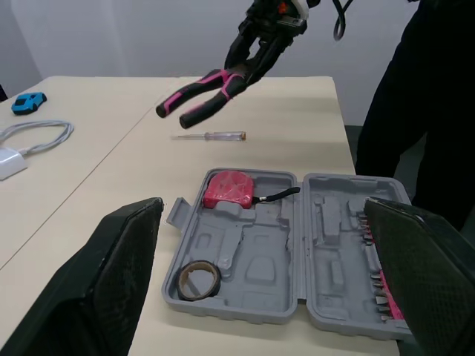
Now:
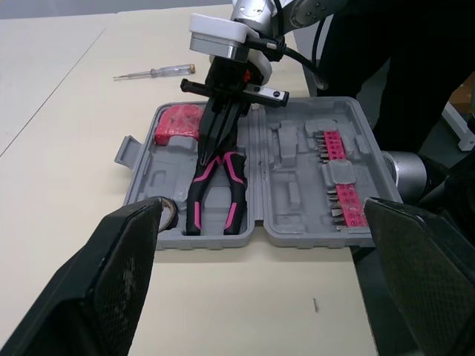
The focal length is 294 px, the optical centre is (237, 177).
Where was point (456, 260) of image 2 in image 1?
on the gripper
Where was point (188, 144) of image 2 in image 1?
[235, 210]
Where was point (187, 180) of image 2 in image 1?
[231, 247]
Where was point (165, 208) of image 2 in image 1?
[208, 273]
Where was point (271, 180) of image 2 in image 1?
[314, 257]
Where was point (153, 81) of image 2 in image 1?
[206, 144]
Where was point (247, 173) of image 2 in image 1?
[291, 247]
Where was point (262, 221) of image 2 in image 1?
[305, 300]
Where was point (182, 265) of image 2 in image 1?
[222, 337]
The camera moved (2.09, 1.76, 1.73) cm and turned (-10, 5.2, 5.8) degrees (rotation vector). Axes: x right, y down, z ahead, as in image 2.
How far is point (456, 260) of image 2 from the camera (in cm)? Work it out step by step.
Same point in image 1: it moves with the camera, so can't triangulate
Depth by eye ≈ 6.0 cm
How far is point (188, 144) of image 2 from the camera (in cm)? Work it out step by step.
Same point in image 1: (235, 210)
Lens distortion: small
Corrected for the turn = (235, 210) rotated by (10, -5.2, -5.8) degrees = (209, 160)
Parallax in x = 209 - 188 = 21 px
Pixels from centre = 209 - 237 = -28 px
Depth = (focal length · move right - pixels from centre · move ahead) / parallax = (294 · 2.09 - (-28) · 1.73) / 21 = (614.46 - (-48.44)) / 21 = 662.9 / 21 = 31.6 cm
